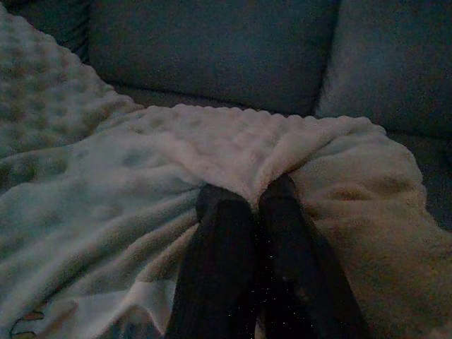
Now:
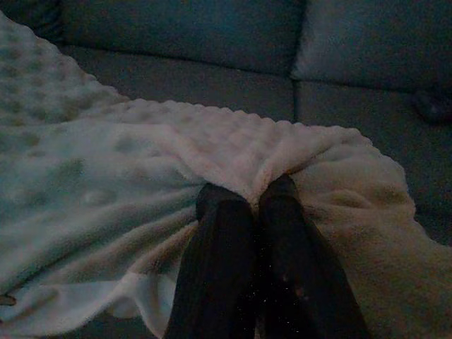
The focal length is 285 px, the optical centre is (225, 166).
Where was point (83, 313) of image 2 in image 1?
moved
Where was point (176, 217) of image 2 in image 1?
moved
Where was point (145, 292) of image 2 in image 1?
moved
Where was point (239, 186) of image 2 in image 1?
moved
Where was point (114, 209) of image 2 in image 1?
moved
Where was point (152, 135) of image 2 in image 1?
moved
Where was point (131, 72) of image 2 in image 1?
hidden
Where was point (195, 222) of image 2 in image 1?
moved
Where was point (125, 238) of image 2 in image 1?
moved
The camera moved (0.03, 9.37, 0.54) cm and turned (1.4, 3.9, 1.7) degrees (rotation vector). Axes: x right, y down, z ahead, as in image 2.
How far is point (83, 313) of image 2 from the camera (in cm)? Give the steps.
Same point in image 1: it moved, so can't triangulate
Depth ≈ 8.2 cm
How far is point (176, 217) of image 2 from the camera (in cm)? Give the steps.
Same point in image 1: it moved, so can't triangulate
Depth ≈ 9.8 cm
